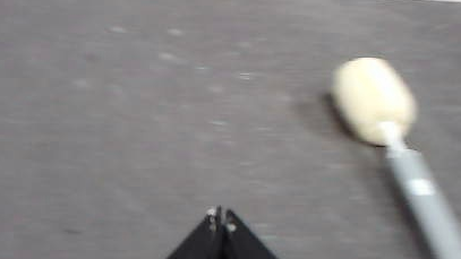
Q1. Report the distance the brush at (411,186) lies ahead of the fingertips along the gripper's heading. (in cm) Answer in JSON.
A1. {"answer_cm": 20.8}

Q2. How far do the fingertips need to slide left or right to match up with the brush at (411,186) in cm? Answer in JSON. Positive means right.
A2. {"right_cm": 13.3}

